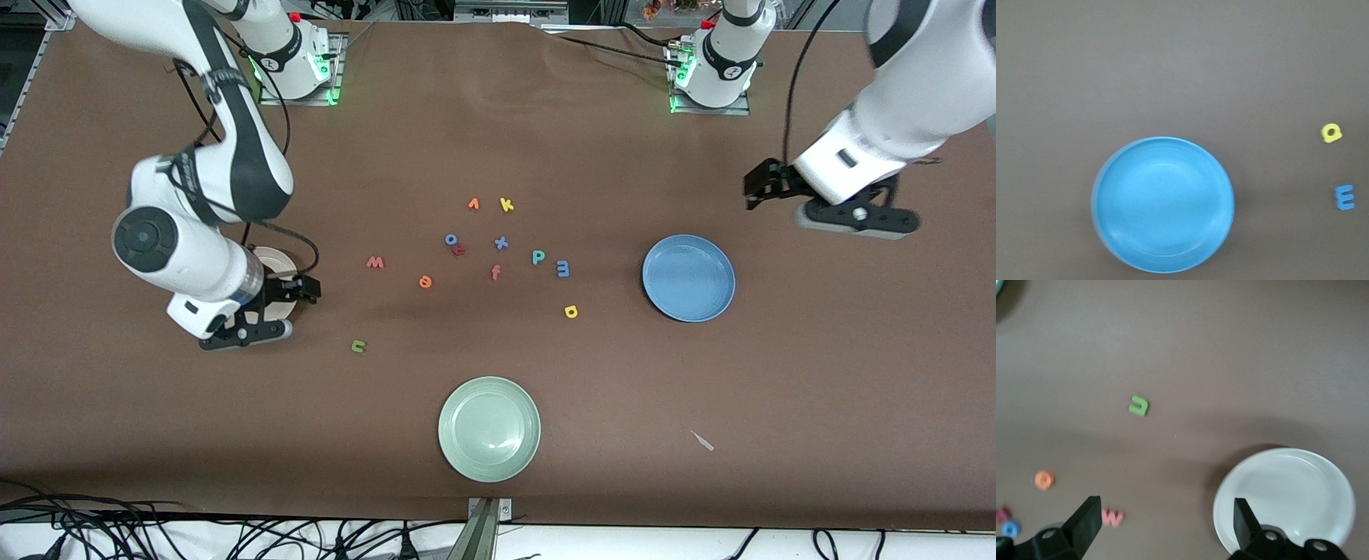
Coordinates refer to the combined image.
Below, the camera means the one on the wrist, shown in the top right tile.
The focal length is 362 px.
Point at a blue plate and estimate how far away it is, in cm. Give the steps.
Pixel: (1162, 203)
Endpoints: (1091, 205), (1234, 205)
Apparent span = 1234 - 1091 = 143 px
Physical span ≈ 20.0 cm
Depth = focal length * physical span / apparent span = 362 * 20.0 / 143 = 50.6 cm
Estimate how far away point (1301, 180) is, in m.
0.524
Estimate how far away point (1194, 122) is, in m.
0.509
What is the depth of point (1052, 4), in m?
0.480
